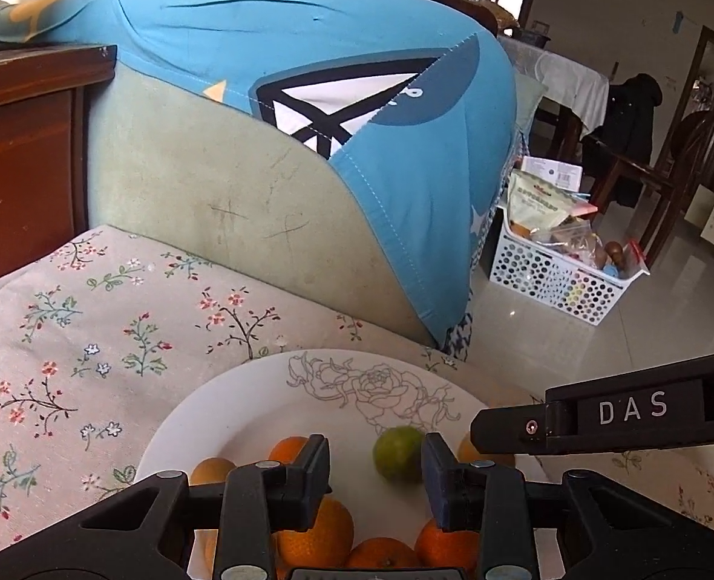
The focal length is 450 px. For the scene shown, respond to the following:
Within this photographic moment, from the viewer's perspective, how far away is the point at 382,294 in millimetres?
296

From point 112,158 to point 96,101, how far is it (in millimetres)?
53

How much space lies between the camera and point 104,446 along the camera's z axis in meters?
0.190

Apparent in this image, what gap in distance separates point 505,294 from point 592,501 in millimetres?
1148

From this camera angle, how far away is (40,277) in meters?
0.277

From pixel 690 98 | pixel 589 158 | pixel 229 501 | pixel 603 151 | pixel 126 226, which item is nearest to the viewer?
pixel 229 501

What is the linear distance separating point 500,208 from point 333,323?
902 millimetres

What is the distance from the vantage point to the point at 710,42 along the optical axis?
9.583 feet

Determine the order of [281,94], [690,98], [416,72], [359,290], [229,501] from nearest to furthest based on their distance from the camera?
[229,501] → [416,72] → [281,94] → [359,290] → [690,98]

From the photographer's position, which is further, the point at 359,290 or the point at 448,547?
the point at 359,290

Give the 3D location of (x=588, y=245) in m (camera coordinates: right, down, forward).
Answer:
(0.585, -0.124, 1.041)

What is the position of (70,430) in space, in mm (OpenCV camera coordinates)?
(-150, 68, 193)

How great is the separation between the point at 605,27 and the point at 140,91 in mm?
4673

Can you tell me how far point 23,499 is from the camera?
0.152m

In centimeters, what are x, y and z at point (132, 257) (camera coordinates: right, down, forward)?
(-17.0, -2.8, 31.4)

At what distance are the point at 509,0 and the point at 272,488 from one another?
16.125 feet

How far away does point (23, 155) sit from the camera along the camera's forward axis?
25.5cm

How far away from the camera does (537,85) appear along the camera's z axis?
1.562 m

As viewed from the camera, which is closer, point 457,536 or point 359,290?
point 457,536

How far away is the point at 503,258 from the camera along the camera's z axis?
1.142 metres

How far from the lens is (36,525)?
0.145 metres

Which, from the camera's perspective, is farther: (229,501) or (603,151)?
(603,151)

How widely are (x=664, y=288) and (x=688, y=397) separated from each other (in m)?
2.004
